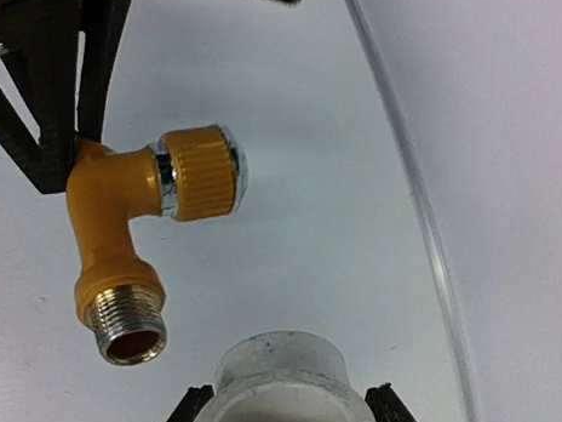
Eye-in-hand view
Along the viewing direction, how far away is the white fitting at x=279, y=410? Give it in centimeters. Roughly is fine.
Its depth is about 8 centimeters.
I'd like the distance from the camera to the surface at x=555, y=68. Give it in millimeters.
Its depth is about 370 millimeters.
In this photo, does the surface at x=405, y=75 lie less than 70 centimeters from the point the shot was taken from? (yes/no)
yes
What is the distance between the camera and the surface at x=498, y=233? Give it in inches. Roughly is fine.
18 inches or so.
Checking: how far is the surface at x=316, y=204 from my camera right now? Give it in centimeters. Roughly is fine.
Somewhere near 42 centimeters.
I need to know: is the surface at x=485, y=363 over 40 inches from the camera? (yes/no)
no
